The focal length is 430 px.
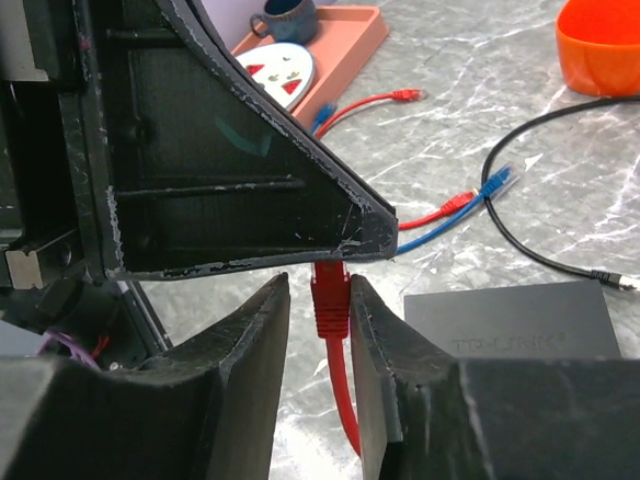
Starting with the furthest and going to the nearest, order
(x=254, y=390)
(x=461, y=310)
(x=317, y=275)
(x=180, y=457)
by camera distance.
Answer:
(x=461, y=310) > (x=317, y=275) > (x=254, y=390) > (x=180, y=457)

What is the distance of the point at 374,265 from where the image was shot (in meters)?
0.449

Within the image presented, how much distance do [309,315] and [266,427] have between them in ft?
1.125

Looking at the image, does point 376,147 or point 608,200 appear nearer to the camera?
point 608,200

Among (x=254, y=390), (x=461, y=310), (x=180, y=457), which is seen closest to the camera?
(x=180, y=457)

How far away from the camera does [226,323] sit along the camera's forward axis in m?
0.100

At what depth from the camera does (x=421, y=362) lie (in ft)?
0.246

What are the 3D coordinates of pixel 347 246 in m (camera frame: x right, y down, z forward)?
(0.009, 0.002, 0.132)

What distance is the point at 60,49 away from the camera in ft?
0.304

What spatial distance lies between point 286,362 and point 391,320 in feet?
1.132

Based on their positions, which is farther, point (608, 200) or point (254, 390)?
point (608, 200)

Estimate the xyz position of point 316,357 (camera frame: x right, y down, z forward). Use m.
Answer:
(-0.003, 0.113, 0.418)

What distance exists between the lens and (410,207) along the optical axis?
1.546ft

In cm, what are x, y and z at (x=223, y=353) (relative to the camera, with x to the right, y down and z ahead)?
(-1.8, 2.1, 8.2)

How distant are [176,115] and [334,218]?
0.052 metres

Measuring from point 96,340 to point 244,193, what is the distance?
0.474 m

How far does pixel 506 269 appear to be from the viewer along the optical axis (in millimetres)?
396

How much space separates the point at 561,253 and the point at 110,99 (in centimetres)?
39.3

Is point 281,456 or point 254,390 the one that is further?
point 281,456

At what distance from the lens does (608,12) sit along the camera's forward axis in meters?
0.456

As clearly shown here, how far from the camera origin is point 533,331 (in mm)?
336

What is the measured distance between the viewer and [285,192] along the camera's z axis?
12.5 cm

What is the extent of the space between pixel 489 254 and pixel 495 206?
57 mm
